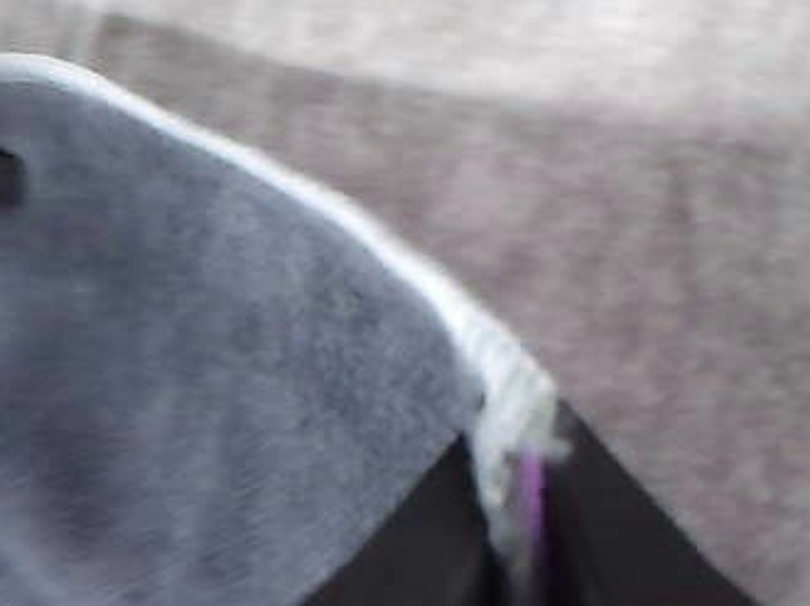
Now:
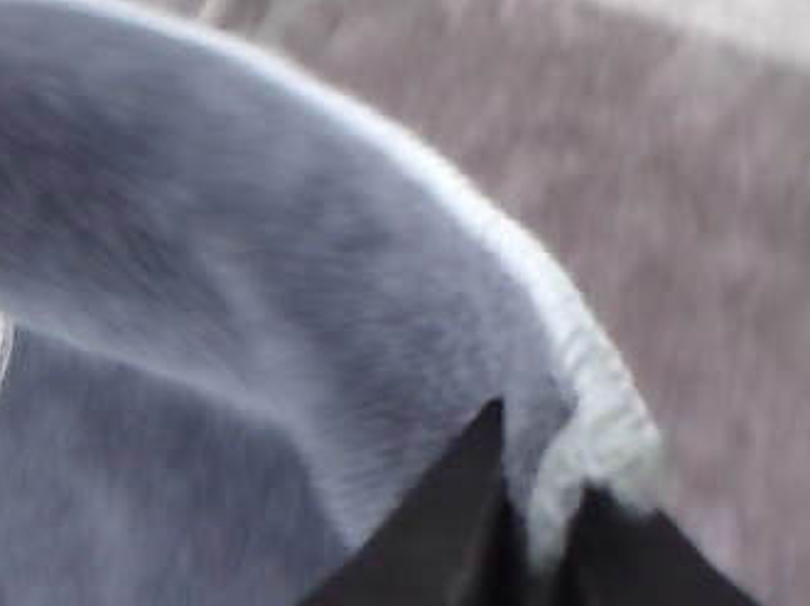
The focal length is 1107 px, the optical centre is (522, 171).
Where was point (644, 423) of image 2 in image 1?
moved
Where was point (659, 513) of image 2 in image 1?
on the gripper
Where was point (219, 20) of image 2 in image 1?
hidden
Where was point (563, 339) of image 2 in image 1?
moved
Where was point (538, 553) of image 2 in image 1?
on the gripper
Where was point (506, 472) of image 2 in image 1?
on the gripper
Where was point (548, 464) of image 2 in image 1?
on the gripper
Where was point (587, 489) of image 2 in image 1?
on the gripper
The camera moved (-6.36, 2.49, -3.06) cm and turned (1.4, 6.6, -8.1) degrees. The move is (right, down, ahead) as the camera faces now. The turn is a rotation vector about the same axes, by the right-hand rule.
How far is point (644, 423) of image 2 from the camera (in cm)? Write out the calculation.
Same point in image 1: it moved, so can't triangulate
Depth by eye ~ 10.3 cm
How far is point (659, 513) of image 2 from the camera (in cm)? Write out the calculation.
Same point in image 1: it moves with the camera, so can't triangulate
Depth by eye ~ 9.7 cm
